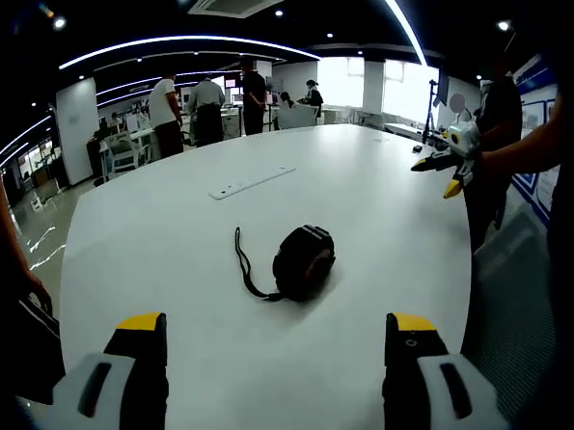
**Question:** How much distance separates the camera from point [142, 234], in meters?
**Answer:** 0.351 m.

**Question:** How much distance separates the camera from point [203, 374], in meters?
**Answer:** 0.156 m.

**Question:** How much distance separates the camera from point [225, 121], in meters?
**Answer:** 3.080 m.

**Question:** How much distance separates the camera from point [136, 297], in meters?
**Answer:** 0.227 m.

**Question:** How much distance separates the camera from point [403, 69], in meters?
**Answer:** 3.906 m.

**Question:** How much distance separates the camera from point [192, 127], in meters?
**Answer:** 2.740 m.

